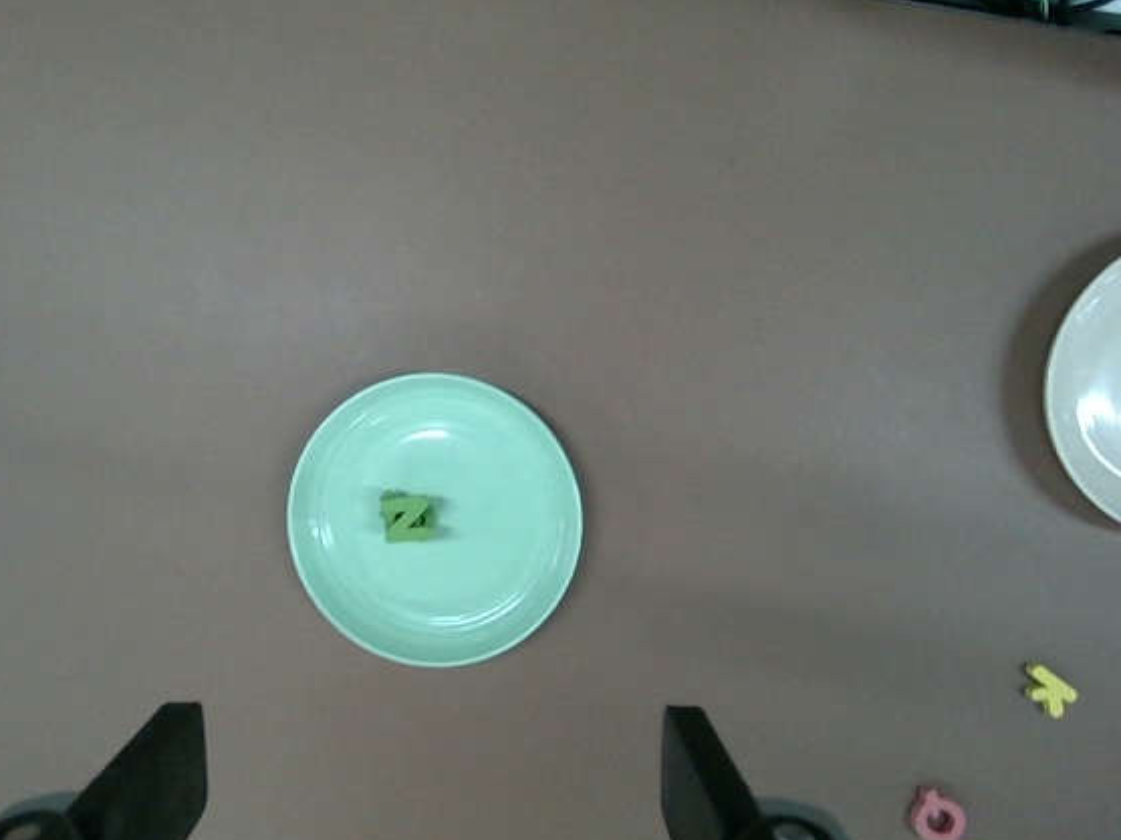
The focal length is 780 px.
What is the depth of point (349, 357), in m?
0.548
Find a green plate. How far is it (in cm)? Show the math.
Pixel: (450, 599)
Edges: (289, 520), (581, 520)
Span in the image = 581 - 289 = 292 px
Actual span ≈ 19.9 cm
Depth = focal length · actual span / span in the image = 780 · 19.9 / 292 = 53.2 cm
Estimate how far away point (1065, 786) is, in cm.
52.7
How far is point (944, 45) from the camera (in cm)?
49.7
